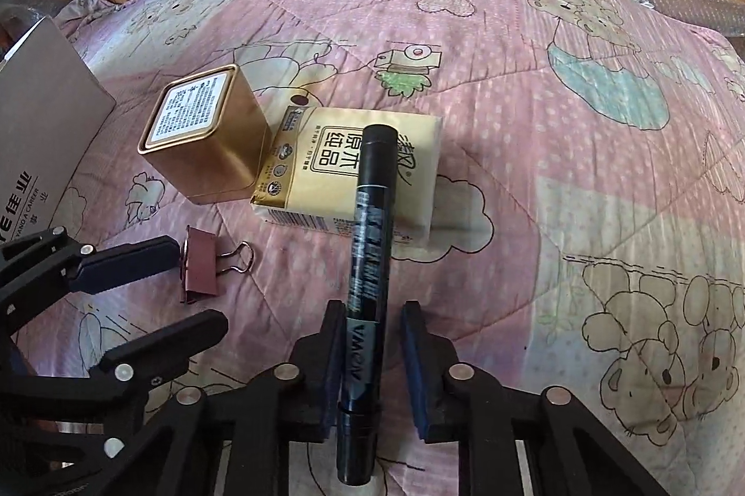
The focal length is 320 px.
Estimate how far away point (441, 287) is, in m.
0.128
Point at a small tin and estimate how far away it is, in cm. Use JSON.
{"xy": [207, 132], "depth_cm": 11.3}
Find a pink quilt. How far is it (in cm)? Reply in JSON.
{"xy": [613, 149], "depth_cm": 14.7}
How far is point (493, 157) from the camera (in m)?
0.151
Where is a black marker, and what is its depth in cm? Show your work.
Location: (359, 409)
Edges: (347, 303), (386, 306)
Apparent size = √((386 − 347)² + (306 − 303)²) = 39 px
Actual size ≈ 1.2 cm
Depth = focal length × actual size ÷ apparent size = 320 × 1.2 ÷ 39 = 9.8 cm
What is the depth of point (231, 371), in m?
0.121
